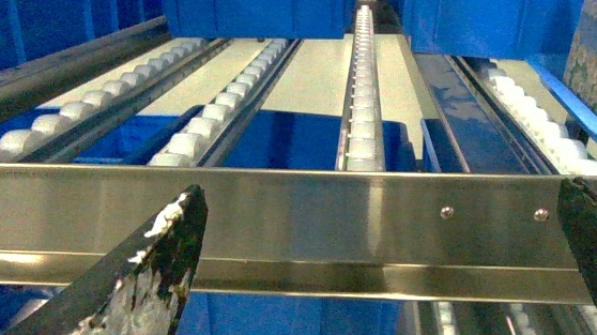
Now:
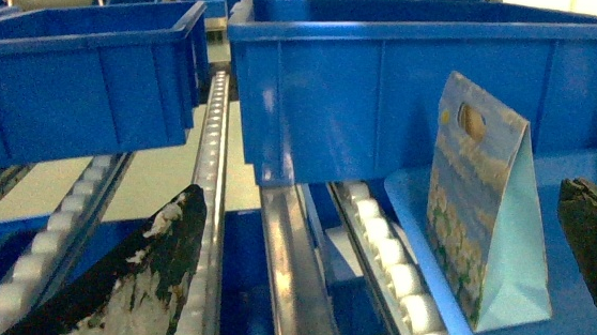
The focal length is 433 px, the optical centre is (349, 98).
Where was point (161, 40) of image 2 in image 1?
out of view
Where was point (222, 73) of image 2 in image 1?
[365, 7]
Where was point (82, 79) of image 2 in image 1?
out of view
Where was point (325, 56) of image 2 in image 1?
out of view
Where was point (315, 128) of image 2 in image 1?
[468, 5]
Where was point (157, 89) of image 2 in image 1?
out of view
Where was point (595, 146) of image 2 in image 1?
out of view
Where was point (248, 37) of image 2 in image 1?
out of view
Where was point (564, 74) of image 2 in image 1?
out of view
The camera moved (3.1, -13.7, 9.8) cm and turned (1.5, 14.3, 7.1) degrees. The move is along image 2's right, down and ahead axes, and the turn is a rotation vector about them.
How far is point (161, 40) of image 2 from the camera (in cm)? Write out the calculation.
In image 1: out of view, so can't triangulate
Depth: about 57.1 cm
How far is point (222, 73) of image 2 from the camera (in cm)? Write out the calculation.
In image 1: (365, 7)
Lens distortion: small
Corrected for the turn = (365, 7) rotated by (-1.5, -14.3, -7.1) degrees = (245, 22)
Parallax in y = 22 - 73 = -51 px
Pixels from centre = 22 - 98 = -76 px
Depth = (focal length * move down - pixels from centre * move ahead) / parallax = (433 * (-13.7) - (-76) * 9.8) / (-51) = (-5932.1 - (-744.8)) / (-51) = -5187.3 / (-51) = 101.7 cm
